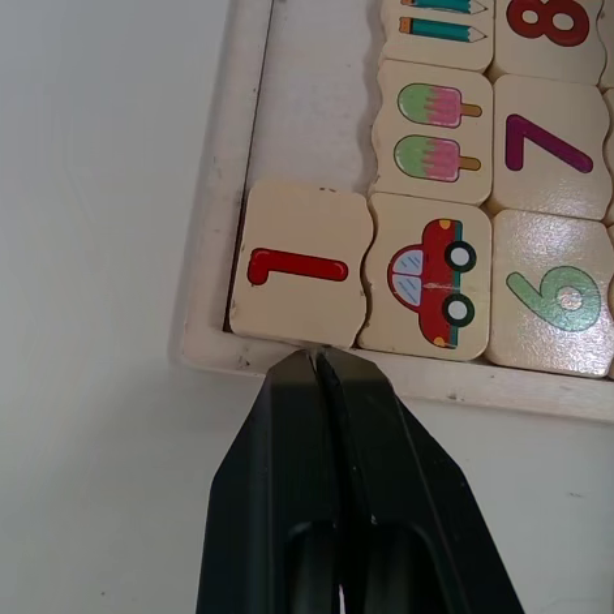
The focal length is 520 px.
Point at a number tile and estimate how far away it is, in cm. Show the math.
Pixel: (552, 325)
Edge pixels: (492, 290), (607, 296)
Apparent size = √((607 - 492)² + (296 - 290)²) = 115 px
Real size ≈ 2.6 cm
Distance from the camera = focal length × real size / apparent size = 520 × 2.6 / 115 = 11.8 cm
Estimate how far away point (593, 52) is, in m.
0.12
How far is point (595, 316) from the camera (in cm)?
10.9
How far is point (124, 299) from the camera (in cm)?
10.9
